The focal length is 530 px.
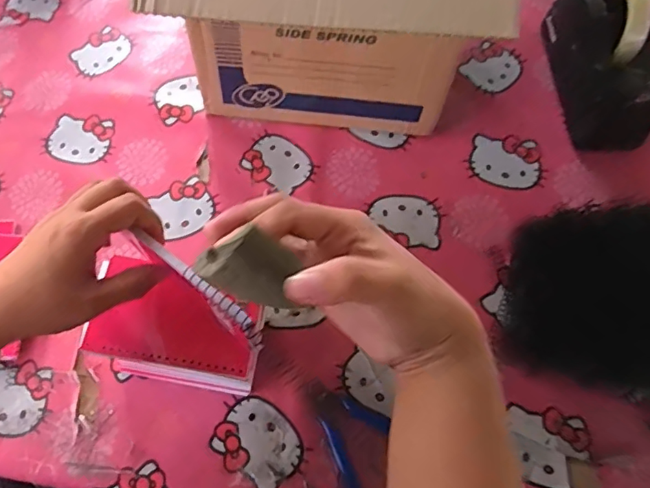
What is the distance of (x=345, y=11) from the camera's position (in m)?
0.382

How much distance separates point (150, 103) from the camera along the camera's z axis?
0.659 m

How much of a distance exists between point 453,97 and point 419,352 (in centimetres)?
47.1

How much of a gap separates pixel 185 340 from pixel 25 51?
1.769 feet

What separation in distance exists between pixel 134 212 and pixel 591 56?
564mm

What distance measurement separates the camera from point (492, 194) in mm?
638

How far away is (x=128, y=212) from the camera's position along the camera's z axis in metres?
0.336

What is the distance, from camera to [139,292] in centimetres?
34.4

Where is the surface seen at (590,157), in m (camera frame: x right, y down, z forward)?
(0.300, -0.098, 0.663)

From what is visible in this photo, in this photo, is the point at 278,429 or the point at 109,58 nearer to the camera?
the point at 278,429

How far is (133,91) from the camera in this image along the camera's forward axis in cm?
67.0

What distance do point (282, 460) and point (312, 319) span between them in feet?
0.459

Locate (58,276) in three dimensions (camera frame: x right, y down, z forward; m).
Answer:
(-0.166, 0.020, 0.312)

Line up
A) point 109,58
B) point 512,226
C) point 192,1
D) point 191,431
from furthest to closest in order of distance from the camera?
point 109,58 → point 512,226 → point 191,431 → point 192,1

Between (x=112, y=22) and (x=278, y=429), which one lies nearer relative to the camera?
(x=278, y=429)

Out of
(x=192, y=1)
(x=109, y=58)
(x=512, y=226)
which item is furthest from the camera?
(x=109, y=58)

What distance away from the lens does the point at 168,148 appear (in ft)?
2.093

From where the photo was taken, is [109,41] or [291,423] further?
[109,41]

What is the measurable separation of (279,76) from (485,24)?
10.91 inches

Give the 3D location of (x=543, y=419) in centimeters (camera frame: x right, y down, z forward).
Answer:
(20.2, 16.5, 52.8)

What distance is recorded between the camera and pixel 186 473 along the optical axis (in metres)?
0.476

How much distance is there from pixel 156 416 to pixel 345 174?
34.2 cm

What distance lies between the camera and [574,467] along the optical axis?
1.682 ft
